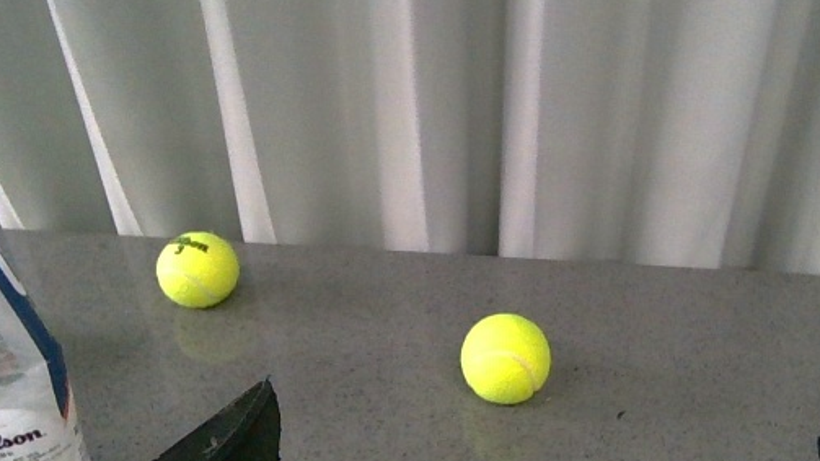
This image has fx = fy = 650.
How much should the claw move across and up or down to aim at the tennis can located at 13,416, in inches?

9.6 inches left and 6.3 inches down

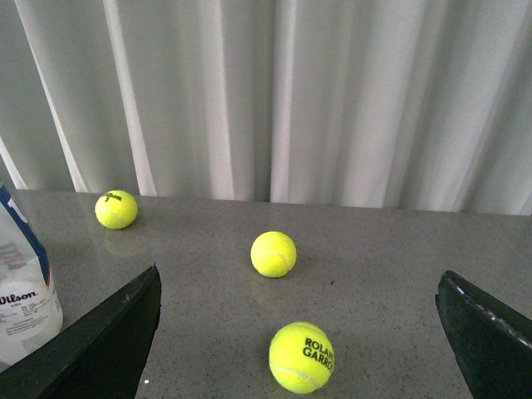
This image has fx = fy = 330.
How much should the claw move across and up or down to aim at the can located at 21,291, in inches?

9.8 inches left and 6.6 inches down

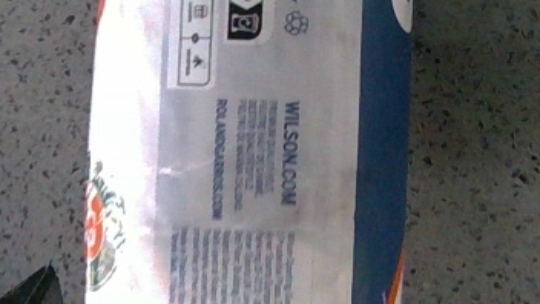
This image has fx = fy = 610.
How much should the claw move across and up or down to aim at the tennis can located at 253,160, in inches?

0.3 inches left and 0.7 inches up

